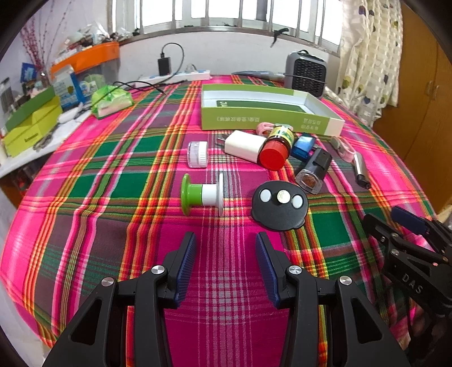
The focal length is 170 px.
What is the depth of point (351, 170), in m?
0.192
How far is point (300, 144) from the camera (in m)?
0.194
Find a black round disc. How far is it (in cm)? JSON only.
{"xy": [276, 216], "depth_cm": 12.9}
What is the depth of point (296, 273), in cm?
7.2
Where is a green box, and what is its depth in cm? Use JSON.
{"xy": [219, 113], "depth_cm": 21.4}
